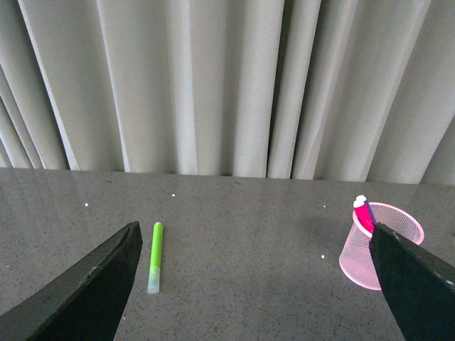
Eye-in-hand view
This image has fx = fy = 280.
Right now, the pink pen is 350 millimetres from the gripper tips.
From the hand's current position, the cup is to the right.
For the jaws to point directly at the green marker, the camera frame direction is down.
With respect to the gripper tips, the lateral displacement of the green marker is 120 millimetres left.
